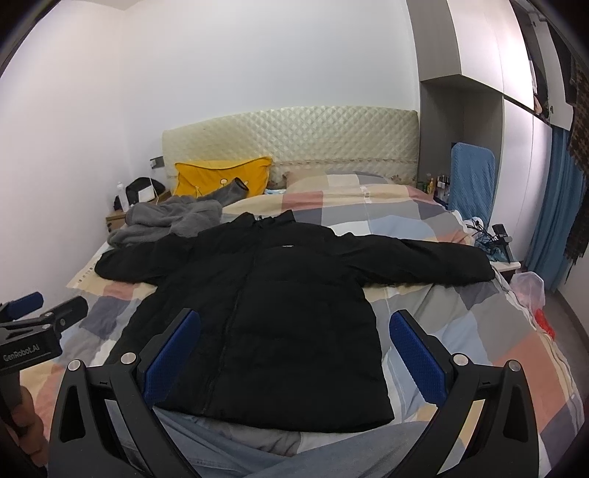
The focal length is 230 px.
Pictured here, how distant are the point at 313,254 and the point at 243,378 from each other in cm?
37.7

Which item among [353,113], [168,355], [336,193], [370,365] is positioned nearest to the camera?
[168,355]

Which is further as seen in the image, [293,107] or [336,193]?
[293,107]

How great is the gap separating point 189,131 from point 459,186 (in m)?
1.659

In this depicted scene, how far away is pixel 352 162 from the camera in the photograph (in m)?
1.300

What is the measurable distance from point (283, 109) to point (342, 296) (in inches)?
46.63

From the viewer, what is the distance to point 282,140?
127.5 cm

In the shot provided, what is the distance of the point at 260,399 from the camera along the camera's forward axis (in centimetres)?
27.5

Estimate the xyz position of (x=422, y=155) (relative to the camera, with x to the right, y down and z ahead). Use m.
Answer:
(0.877, -0.605, 1.245)

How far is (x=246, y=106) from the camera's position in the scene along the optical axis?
124.2 cm

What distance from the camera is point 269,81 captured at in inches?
45.49

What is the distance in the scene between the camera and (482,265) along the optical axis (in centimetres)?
47.9

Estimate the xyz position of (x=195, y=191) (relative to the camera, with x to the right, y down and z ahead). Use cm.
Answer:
(-57.7, -32.7, 124.3)

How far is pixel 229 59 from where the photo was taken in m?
1.080

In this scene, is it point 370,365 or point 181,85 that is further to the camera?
point 181,85

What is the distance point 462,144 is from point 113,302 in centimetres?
161.5

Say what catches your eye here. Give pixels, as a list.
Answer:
- nightstand (505,264)

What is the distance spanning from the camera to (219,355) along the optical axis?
1.136 feet
